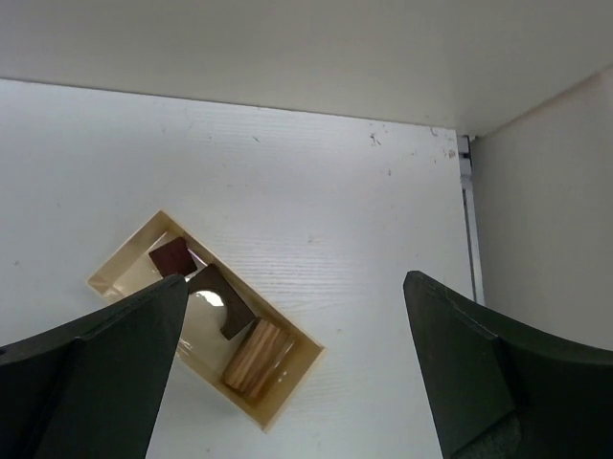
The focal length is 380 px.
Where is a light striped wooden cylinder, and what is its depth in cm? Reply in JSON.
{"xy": [254, 356], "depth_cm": 31.6}
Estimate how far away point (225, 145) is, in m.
0.37
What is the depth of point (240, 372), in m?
0.31
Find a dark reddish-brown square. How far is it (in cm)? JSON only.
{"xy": [172, 256], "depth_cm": 32.0}
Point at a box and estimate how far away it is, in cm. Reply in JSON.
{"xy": [287, 378], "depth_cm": 31.4}
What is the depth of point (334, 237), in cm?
38.8
